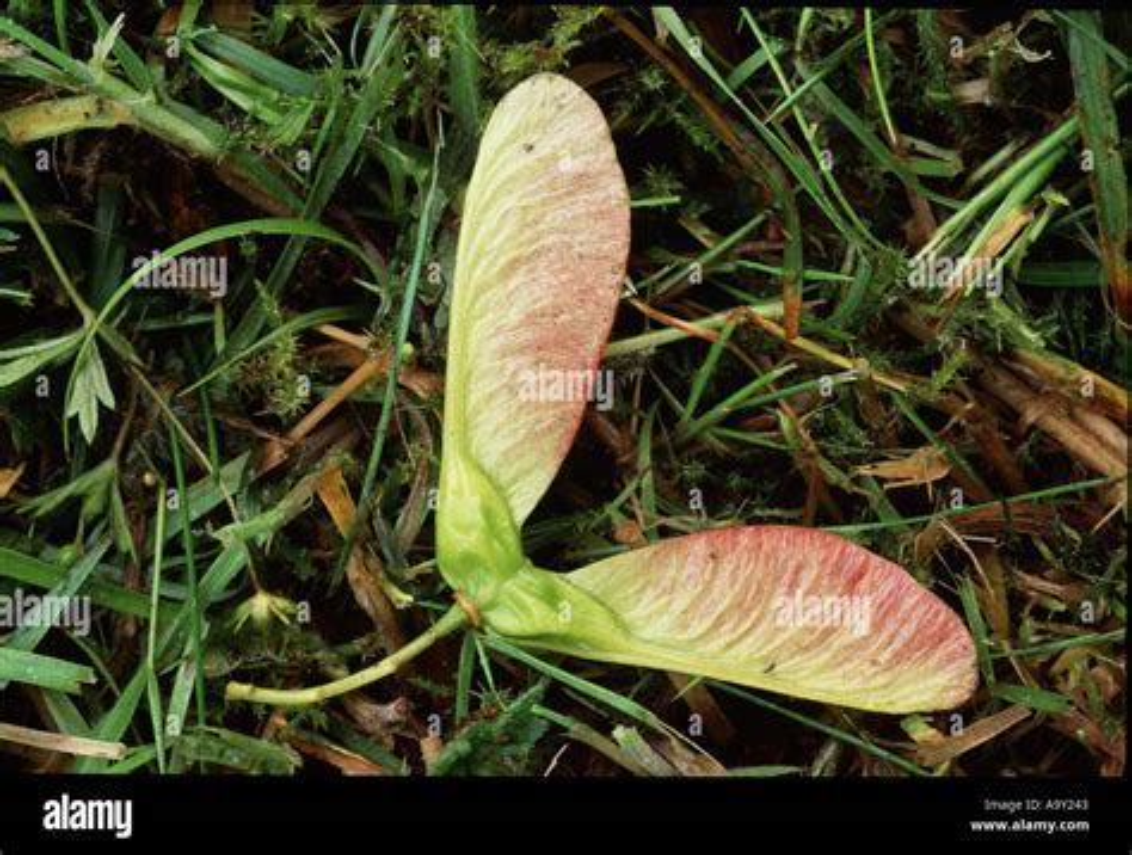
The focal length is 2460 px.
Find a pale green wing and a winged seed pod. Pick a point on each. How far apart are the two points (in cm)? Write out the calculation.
Pale green wing: at (533, 285), depth: about 15.7 cm
Winged seed pod: at (524, 440), depth: about 15.8 cm
Difference across the image: about 1.0 cm
Depth difference = 15.8 - 15.7 = 0.1 cm
Total distance = sqrt(difference across the image^2 + depth difference^2) = sqrt(1.0^2 + 0.1^2) = 1.0 cm
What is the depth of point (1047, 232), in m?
0.165
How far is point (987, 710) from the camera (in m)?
0.162
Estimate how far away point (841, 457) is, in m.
0.163
